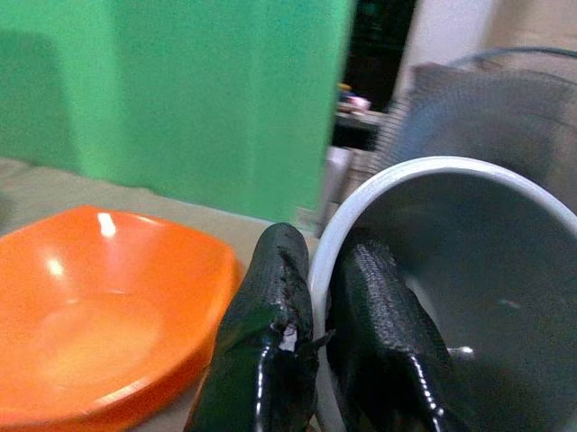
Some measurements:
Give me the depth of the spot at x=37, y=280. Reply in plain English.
27.9 cm from the camera.
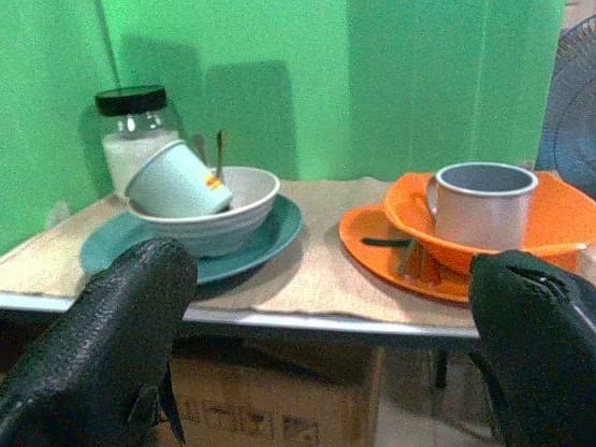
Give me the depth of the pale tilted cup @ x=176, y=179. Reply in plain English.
41.2 cm from the camera.
